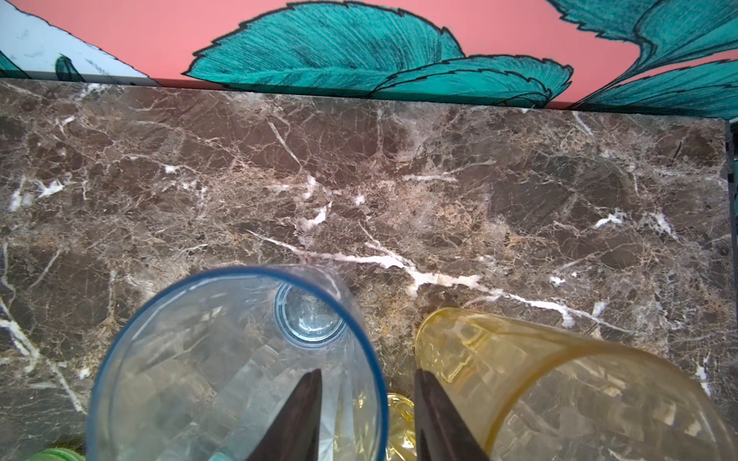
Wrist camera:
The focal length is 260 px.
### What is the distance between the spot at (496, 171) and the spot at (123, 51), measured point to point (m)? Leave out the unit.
0.321

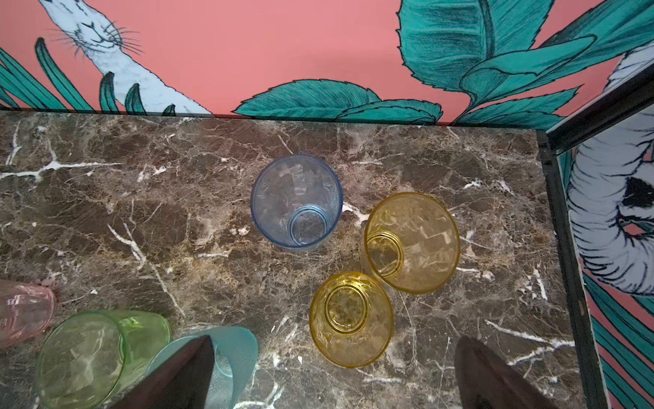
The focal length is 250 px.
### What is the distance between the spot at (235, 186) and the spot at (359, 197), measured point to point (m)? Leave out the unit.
0.185

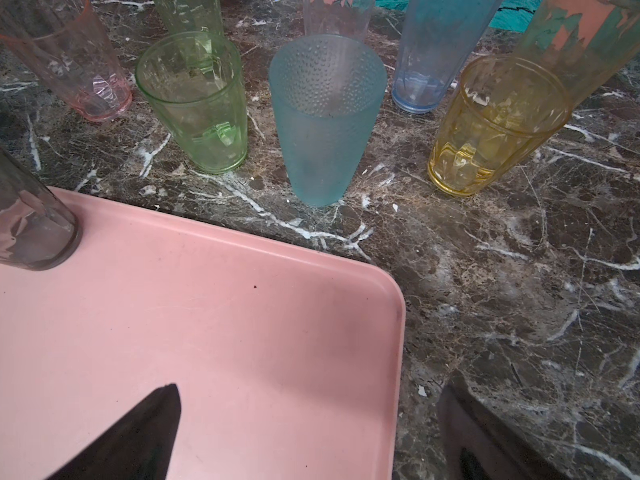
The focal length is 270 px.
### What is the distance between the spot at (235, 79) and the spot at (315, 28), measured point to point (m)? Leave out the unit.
0.132

